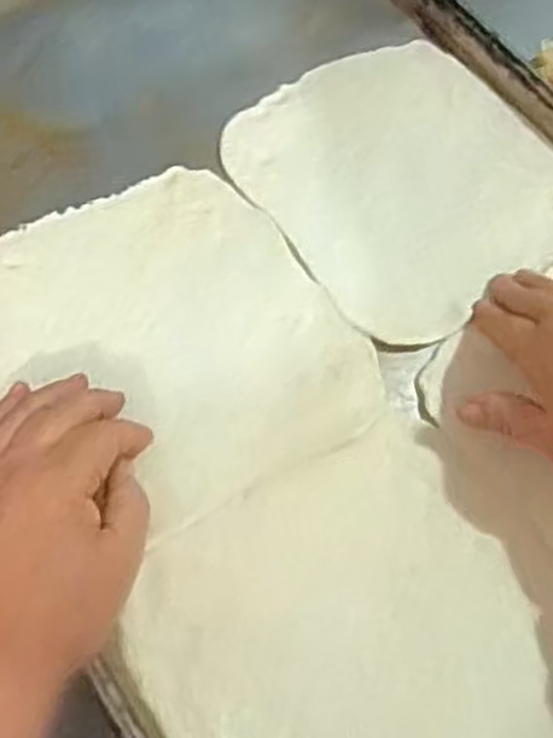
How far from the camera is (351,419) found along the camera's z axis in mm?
472

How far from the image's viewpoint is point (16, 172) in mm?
528

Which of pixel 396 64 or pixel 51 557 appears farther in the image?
pixel 396 64

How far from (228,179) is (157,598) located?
23.9cm

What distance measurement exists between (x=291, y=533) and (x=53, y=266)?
0.196 metres

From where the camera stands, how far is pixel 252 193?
525 millimetres

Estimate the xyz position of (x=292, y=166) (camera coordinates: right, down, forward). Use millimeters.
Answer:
(10, -124, 536)

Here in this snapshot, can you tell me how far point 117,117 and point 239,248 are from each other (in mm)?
124

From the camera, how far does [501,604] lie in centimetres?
43.7

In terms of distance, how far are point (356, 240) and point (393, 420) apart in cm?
11.4

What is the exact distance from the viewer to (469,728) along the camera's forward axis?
0.421 metres

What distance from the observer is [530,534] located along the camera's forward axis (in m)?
0.448

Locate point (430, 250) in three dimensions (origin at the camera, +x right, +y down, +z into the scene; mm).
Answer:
(91, -70, 523)

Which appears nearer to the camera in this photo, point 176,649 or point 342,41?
point 176,649

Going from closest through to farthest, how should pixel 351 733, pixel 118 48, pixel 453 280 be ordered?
pixel 351 733
pixel 453 280
pixel 118 48

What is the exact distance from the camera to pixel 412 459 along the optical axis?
0.464 meters

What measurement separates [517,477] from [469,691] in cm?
10.2

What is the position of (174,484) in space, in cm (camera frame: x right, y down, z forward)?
(-5.0, 5.6, 45.9)

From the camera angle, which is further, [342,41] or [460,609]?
[342,41]

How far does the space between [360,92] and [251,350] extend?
0.655 feet

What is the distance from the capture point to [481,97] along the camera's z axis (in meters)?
0.571

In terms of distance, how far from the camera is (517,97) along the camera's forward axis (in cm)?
56.4

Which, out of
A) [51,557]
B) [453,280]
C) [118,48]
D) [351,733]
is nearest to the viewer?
[51,557]
